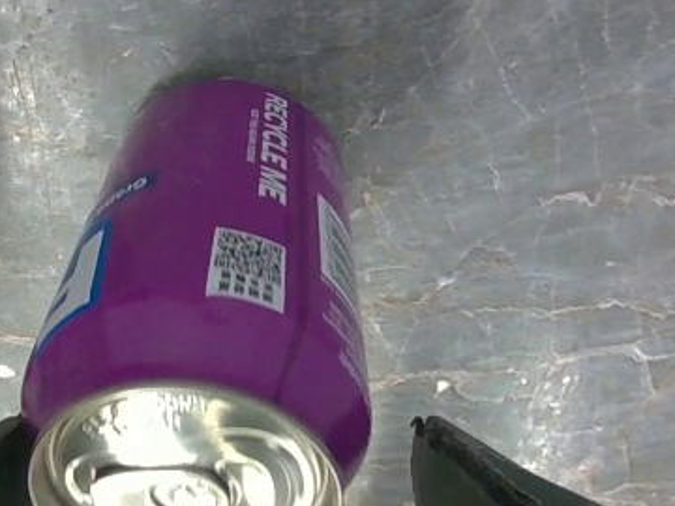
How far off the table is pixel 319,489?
It's 11.4 cm up.

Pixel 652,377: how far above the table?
It's 0.0 cm up.

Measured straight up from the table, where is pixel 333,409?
It's 10.9 cm up.

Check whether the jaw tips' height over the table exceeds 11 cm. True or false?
False

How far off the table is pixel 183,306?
Its height is 10.2 cm.

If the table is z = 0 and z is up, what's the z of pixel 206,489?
Its height is 11.5 cm.

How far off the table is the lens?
The camera is at 19.3 cm.

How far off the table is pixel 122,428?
It's 11.4 cm up.

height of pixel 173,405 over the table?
Its height is 11.4 cm.

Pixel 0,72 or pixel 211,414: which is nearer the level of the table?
It's pixel 0,72.

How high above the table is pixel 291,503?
It's 11.3 cm up.

